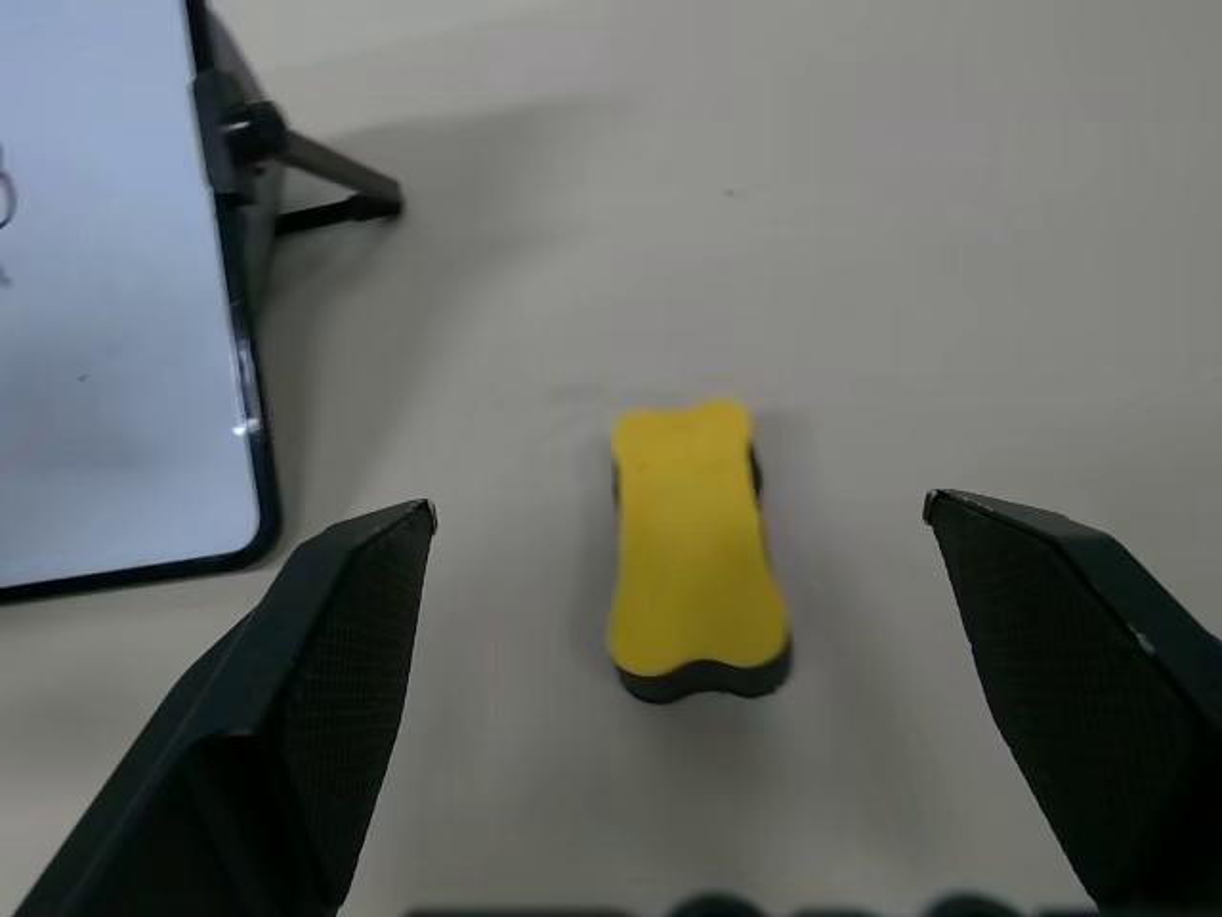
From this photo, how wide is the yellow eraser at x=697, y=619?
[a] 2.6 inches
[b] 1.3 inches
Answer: b
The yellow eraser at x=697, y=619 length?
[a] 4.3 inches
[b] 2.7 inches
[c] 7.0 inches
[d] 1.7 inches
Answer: b
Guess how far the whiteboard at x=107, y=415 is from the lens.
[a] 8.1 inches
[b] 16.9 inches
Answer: a
